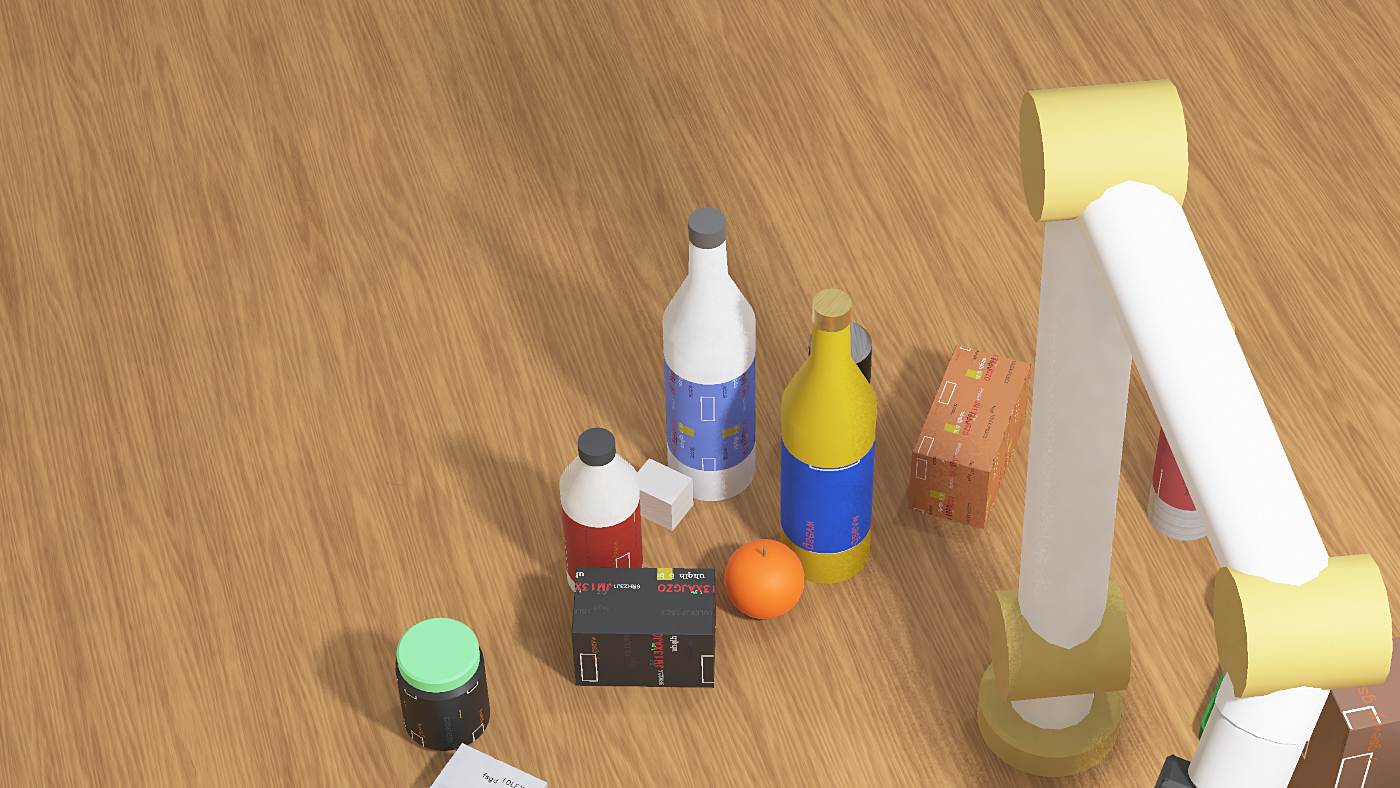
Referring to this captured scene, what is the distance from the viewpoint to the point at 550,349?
2.517 metres

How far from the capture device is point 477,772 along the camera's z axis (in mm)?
2180

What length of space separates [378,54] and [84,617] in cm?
72.7

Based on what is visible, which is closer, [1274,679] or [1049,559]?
[1274,679]

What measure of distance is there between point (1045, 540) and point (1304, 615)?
30.4cm

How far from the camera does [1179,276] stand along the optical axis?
1.801 m

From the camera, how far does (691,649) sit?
2.226 m

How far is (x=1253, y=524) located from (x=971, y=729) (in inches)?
19.70

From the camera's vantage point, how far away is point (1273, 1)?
282.0 cm

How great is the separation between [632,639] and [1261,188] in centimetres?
82.0

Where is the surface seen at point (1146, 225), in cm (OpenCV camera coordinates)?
(28.8, -10.9, 180.2)

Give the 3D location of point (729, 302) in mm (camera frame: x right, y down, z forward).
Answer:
(24, -74, 2246)

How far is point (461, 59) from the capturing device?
278.1 centimetres

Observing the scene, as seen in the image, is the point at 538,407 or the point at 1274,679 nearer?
the point at 1274,679

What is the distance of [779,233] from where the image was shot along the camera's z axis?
2611 millimetres

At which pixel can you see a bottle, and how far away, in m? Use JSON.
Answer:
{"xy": [600, 507], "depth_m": 2.234}

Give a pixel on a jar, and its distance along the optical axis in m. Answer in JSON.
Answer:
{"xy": [442, 684], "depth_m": 2.159}

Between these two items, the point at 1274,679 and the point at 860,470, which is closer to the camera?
the point at 1274,679

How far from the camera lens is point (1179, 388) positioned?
1.801 metres
